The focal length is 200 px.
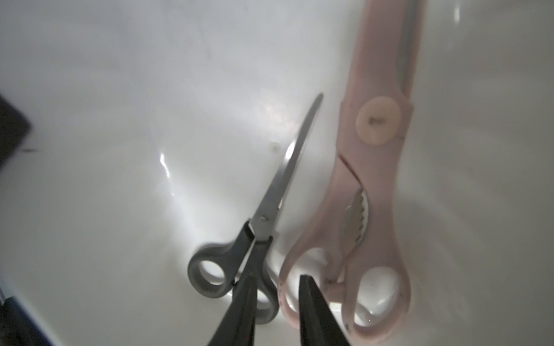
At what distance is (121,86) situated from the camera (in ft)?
0.283

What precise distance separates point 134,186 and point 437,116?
13.5cm

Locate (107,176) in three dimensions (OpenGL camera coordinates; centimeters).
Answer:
(-7.2, -0.1, -8.6)

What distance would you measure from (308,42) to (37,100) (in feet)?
0.295

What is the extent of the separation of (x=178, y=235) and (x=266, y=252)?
5.3 centimetres

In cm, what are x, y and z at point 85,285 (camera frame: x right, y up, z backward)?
(-8.3, -4.6, -8.8)

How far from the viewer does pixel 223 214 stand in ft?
0.382

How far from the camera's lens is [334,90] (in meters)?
0.083

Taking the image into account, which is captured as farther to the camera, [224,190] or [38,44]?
[224,190]

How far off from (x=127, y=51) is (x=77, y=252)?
82 mm

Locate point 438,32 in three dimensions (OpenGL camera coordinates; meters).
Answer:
(0.056, 0.046, -0.070)

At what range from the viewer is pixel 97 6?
0.075 metres

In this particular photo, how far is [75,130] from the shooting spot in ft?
0.235

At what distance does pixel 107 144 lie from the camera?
0.082 metres

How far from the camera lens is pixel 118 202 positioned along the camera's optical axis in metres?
0.094

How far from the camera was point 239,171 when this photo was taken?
10.3cm

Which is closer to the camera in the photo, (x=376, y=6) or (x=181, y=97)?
(x=376, y=6)

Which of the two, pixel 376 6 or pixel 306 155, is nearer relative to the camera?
pixel 376 6

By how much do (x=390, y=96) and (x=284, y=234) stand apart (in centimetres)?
8.1

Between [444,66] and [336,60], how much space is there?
38 millimetres

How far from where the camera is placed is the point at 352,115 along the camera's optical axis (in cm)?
7.9
